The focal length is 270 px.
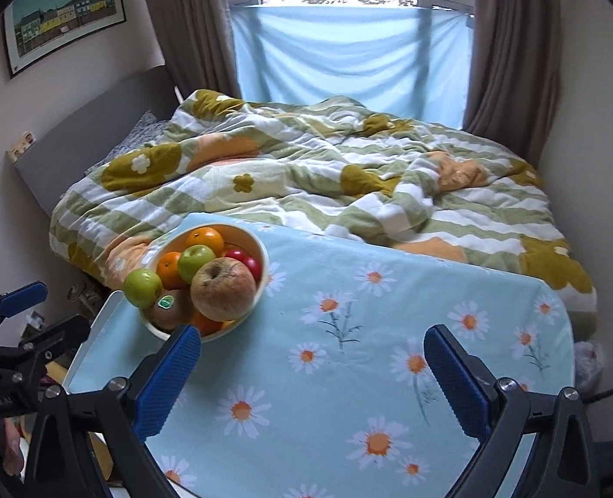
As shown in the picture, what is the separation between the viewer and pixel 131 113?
1.082m

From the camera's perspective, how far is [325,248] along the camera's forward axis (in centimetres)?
39.9

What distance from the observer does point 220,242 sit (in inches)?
14.67

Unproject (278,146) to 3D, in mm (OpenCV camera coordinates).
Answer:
(-102, -373, 920)

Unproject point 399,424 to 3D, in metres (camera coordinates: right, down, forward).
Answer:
(0.099, 0.187, 0.229)

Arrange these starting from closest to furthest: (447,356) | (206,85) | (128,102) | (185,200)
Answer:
1. (447,356)
2. (185,200)
3. (128,102)
4. (206,85)

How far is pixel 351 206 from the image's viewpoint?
0.615 meters

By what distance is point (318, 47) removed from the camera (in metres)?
1.144

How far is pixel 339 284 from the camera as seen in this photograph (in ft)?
1.165

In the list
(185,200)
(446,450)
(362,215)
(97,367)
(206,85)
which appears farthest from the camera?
(206,85)

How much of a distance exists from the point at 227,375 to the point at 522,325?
400 millimetres

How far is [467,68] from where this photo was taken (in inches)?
37.92

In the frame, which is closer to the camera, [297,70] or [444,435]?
[444,435]

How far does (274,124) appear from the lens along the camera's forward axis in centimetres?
89.0

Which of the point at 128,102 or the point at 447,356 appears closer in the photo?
the point at 447,356

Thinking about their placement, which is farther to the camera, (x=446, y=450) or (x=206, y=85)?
(x=206, y=85)

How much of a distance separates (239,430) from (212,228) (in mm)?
293

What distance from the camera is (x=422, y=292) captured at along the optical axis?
333 millimetres

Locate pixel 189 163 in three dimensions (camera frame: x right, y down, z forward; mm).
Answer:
(-418, -304, 853)

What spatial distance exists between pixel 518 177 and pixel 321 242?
0.905m

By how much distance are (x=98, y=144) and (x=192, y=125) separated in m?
0.542

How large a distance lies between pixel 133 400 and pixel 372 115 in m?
1.277

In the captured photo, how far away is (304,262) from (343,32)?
4.396 feet
